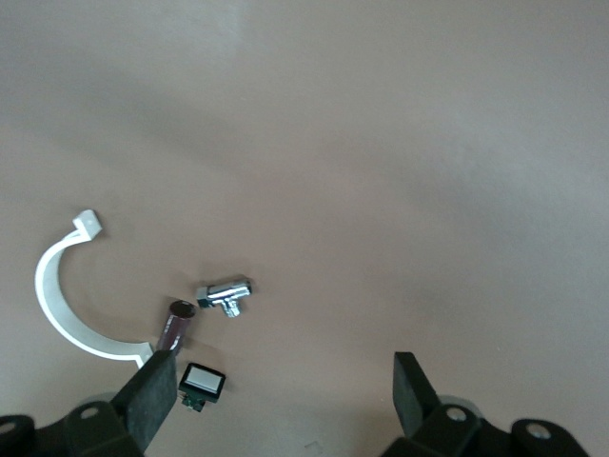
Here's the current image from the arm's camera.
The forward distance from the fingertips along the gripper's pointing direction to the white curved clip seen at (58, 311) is 25.5 cm.
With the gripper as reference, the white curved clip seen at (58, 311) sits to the left.
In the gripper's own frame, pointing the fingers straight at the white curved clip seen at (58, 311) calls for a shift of 27.9 cm to the left and 5.2 cm down.
